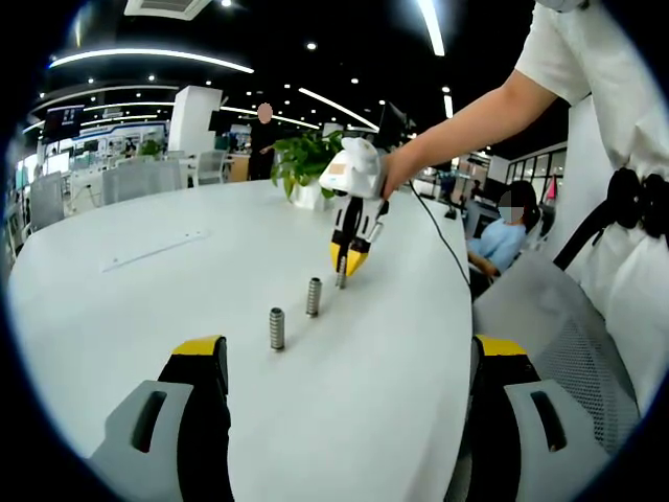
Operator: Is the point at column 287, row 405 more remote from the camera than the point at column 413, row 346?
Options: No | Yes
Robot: No
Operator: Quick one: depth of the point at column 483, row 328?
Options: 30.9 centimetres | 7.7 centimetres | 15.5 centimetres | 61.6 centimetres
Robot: 30.9 centimetres
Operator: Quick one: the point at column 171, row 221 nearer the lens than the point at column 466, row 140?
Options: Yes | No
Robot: No
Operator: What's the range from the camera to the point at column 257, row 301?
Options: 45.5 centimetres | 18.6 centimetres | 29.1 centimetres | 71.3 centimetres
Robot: 29.1 centimetres
